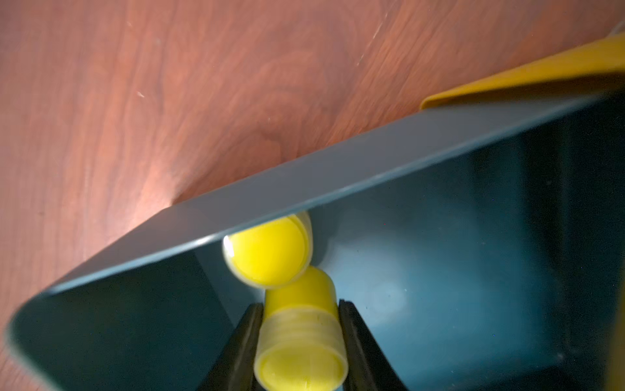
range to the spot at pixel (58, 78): 0.090 m
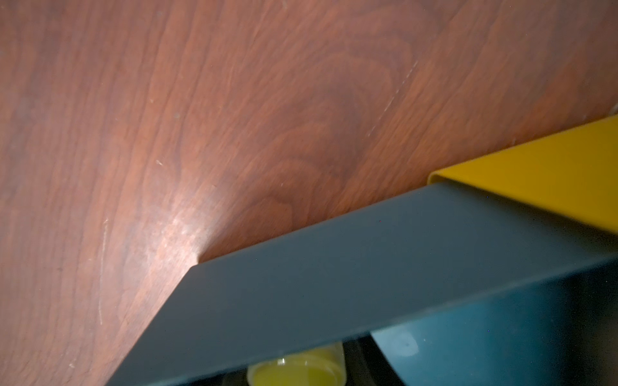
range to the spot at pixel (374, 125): 0.098 m
